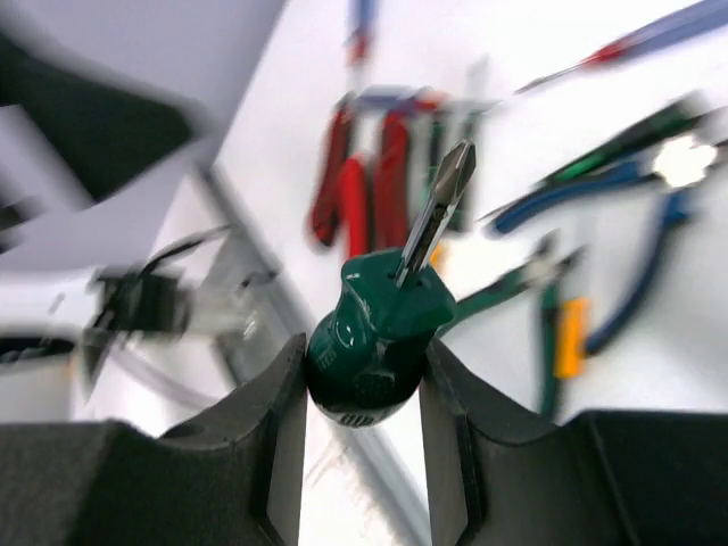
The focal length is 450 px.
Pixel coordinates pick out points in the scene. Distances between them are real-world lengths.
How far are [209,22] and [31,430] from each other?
693 mm

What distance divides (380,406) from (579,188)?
22.8cm

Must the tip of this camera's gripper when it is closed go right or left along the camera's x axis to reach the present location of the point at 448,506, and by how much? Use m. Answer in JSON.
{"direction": "right", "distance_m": 0.018}

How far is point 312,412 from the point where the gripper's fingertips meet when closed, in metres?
0.323

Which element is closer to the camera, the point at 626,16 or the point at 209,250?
the point at 626,16

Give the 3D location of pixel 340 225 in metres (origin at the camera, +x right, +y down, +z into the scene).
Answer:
(-0.028, -0.050, 0.444)

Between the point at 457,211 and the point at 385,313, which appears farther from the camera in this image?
the point at 457,211

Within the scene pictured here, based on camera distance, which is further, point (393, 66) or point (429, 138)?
point (393, 66)

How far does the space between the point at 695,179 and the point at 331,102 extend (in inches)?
13.43

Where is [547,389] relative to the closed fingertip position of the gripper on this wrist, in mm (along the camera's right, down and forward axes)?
(121, 53, 149)

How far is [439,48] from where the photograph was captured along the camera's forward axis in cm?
38.5

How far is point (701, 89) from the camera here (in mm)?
257

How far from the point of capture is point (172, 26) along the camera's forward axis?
579mm

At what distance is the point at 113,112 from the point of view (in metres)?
0.176

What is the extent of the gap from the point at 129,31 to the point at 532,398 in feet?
2.057

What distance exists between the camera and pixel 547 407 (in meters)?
0.296

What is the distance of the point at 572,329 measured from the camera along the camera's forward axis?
0.947ft

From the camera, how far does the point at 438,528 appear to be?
0.103 m

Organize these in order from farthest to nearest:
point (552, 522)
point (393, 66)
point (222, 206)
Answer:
1. point (222, 206)
2. point (393, 66)
3. point (552, 522)

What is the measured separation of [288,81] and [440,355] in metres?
0.496

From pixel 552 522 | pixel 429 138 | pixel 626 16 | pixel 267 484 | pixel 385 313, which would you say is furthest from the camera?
pixel 429 138

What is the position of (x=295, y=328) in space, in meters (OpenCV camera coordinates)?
(-0.079, 0.056, 0.479)

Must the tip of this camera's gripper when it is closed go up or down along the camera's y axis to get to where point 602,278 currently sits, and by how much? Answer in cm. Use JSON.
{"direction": "up", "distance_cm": 2.2}

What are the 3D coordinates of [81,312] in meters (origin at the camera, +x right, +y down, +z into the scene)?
(-0.283, 0.036, 0.435)

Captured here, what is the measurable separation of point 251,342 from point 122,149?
37.4 centimetres

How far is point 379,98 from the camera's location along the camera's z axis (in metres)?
0.427

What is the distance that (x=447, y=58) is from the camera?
378mm
